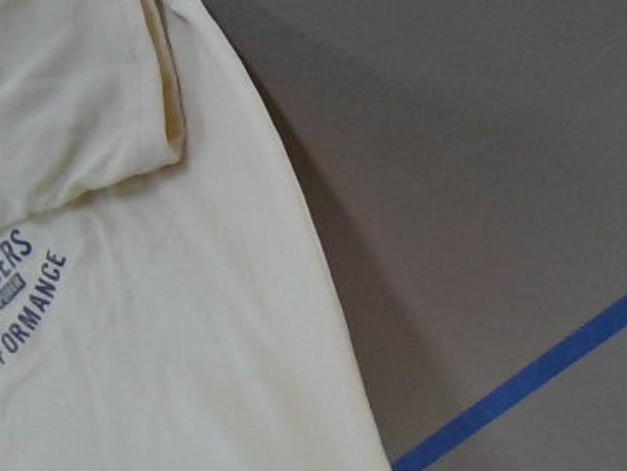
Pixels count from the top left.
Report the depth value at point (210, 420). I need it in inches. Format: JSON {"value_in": 12.7}
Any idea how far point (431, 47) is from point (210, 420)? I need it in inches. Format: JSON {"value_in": 6.8}
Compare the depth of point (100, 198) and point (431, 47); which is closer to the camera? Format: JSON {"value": "point (431, 47)"}
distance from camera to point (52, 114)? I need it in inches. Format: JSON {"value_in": 13.0}
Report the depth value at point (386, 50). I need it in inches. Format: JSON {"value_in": 11.4}
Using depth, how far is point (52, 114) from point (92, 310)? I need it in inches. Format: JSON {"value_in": 3.3}
